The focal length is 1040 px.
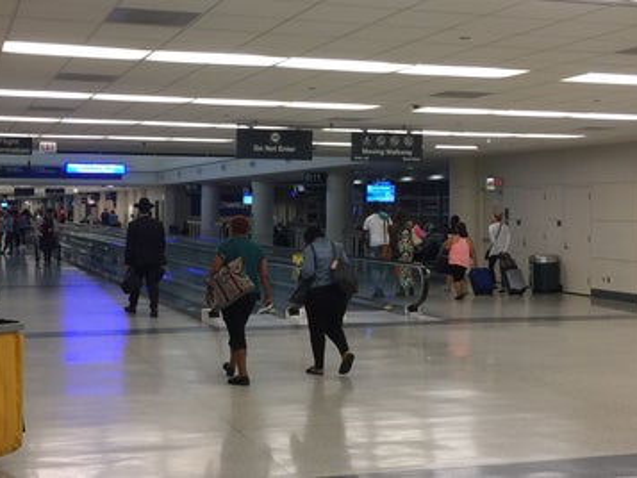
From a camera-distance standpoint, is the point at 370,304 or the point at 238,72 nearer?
the point at 238,72

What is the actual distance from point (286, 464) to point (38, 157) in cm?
3192

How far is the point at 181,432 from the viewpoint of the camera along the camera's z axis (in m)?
7.14

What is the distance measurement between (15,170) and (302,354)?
25.4 metres

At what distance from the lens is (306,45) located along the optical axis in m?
9.05

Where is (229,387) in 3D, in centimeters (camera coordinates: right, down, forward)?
(-77, 129, 897)

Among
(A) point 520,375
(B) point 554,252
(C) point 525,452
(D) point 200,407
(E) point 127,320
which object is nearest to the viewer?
(C) point 525,452

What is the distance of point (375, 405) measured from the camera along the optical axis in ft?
27.1

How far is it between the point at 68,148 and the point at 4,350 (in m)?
18.8

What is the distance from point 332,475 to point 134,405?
8.37 ft

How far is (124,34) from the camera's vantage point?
8.55m

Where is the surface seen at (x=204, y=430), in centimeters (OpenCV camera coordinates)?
(-79, 133, 721)

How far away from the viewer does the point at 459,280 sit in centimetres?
1893

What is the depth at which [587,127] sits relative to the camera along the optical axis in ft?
56.0

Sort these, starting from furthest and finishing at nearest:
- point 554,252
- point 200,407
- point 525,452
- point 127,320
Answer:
point 554,252 → point 127,320 → point 200,407 → point 525,452

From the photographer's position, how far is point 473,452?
668 cm

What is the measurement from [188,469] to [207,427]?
47.5 inches

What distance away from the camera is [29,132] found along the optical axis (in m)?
19.2

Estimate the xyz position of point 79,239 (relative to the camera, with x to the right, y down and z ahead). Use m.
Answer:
(-6.72, 0.03, 29.09)

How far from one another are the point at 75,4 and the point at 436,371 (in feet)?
16.1

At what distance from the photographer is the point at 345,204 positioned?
34.3 m

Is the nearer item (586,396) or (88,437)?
(88,437)

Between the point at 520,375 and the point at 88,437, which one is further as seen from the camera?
the point at 520,375
